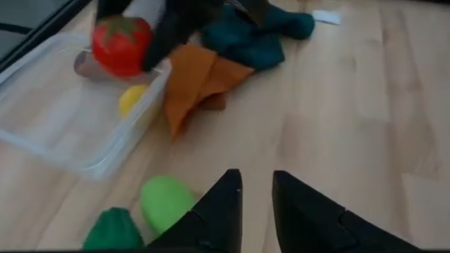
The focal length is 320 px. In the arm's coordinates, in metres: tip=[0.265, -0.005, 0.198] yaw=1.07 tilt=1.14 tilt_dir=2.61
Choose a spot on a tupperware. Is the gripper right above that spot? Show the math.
Tupperware: at (38, 113)
Going straight down, the gripper lands: below the image
Gap right in the image ≈ -0.242 m
Gap up in the image ≈ 0.245 m
Image right, in the arm's axes = (cos(yaw), sin(yaw)) = (cos(1.07), sin(1.07)) = (0.480, 0.877)
Image up, in the arm's axes = (-sin(yaw), cos(yaw)) = (-0.877, 0.480)
Move = gap right · image right + gap up · image up = -0.242 · (0.480, 0.877) + 0.245 · (-0.877, 0.480) = (-0.331, -0.095) m
Goal = tip + move = (0.265, -0.005) + (-0.331, -0.095) = (-0.066, -0.100) m
Length of the move = √((-0.331)² + (-0.095)²) = 0.344 m
Lined up (within 0.02 m)? 0.344 ≥ 0.02, so no
